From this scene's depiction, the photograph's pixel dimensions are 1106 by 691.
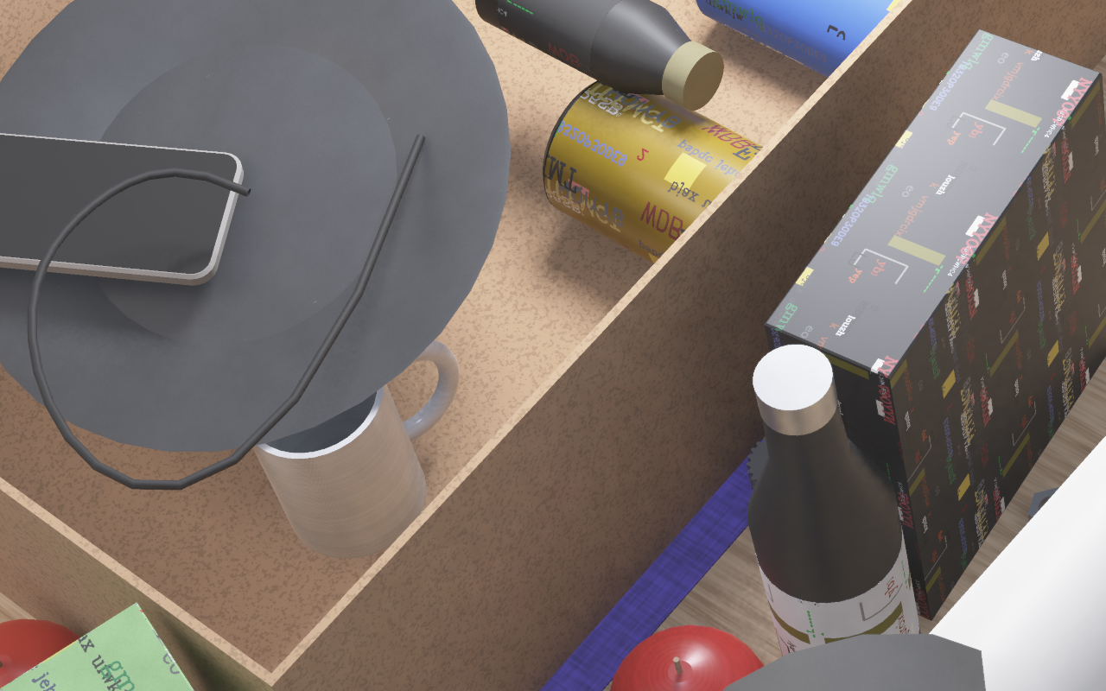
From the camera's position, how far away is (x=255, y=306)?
4.383 ft

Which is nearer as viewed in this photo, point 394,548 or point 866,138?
point 394,548

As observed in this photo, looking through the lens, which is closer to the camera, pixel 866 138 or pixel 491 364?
pixel 866 138

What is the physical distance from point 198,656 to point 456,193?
26.5 cm

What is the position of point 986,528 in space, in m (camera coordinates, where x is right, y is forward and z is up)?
(0.193, 1.295, -0.081)

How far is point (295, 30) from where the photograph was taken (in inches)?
54.56

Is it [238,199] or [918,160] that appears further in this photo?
[238,199]

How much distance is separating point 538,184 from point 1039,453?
0.302 meters

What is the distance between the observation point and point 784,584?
1.164m

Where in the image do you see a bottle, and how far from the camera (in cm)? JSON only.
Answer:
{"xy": [823, 515], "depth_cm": 112.9}

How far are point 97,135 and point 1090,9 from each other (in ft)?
1.585

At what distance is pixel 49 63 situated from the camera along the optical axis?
55.12 inches

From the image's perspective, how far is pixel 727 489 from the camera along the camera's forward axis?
4.400 feet

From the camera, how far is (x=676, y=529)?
4.358ft

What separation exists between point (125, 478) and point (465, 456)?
0.710ft

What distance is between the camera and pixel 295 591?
1352 mm

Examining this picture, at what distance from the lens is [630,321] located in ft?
3.966

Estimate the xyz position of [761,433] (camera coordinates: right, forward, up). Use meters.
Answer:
(0.097, 1.350, -0.041)
